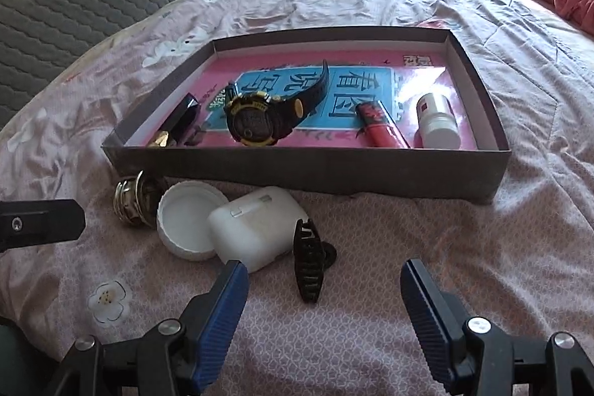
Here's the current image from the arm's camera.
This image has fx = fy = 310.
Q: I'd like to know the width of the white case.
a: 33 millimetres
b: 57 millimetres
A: b
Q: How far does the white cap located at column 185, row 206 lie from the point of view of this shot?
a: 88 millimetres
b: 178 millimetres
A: b
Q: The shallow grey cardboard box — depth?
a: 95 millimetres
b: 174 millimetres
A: b
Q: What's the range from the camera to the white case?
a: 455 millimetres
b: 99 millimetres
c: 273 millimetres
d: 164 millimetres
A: d
